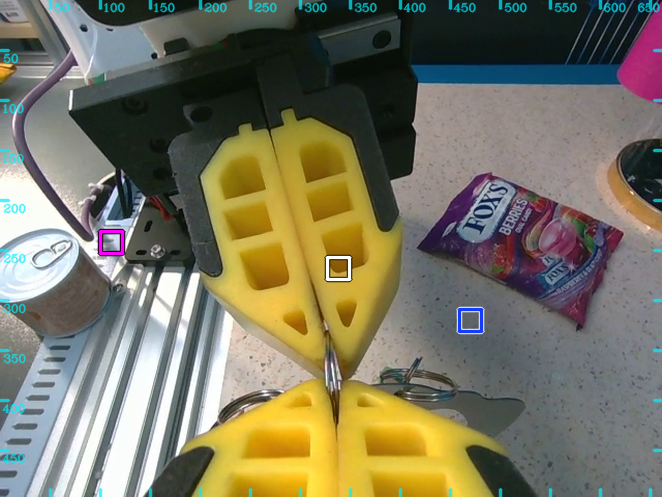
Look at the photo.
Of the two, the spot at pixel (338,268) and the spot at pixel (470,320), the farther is the spot at pixel (470,320).
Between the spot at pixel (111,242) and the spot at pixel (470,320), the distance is 371 millimeters.
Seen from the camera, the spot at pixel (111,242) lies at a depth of 425 millimeters.
